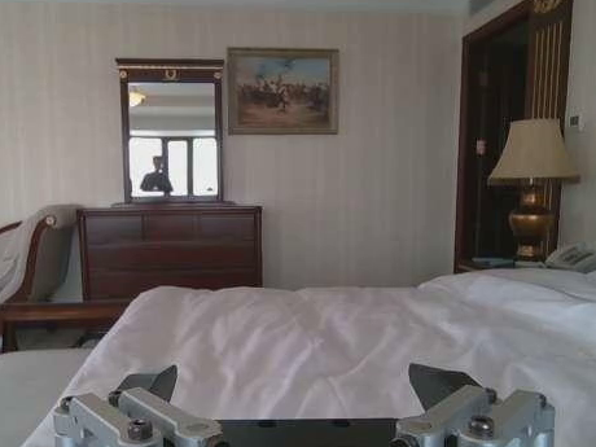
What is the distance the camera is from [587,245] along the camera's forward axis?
2.668 m

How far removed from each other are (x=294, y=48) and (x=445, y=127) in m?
1.285

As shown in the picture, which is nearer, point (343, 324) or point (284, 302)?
point (343, 324)

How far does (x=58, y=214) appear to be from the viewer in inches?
113.88

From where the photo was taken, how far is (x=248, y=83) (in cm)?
372.7

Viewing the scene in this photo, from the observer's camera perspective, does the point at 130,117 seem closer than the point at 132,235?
No

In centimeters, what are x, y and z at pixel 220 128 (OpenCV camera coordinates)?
(-55.5, -67.4, 368.7)

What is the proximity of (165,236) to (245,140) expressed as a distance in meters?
0.991

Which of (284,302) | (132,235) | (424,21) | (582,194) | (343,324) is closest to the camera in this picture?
(343,324)

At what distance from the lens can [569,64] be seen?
2.848 meters

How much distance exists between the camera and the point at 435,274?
407.7 centimetres

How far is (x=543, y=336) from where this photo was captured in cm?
122.5

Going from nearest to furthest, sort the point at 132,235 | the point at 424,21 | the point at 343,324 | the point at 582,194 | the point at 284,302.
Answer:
the point at 343,324 → the point at 284,302 → the point at 582,194 → the point at 132,235 → the point at 424,21

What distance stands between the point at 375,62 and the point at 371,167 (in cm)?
76.7

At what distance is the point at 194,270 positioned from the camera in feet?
10.682

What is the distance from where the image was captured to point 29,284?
2837mm

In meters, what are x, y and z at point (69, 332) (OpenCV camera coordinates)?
(-1.517, 0.721, 3.259)

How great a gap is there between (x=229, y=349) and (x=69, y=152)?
2941mm

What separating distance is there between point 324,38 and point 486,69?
1.209 m

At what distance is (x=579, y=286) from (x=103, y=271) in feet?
8.642

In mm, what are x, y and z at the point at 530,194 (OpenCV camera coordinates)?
(1215, -145, 2763)

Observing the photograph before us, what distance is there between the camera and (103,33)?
3535 mm

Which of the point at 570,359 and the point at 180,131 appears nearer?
the point at 570,359
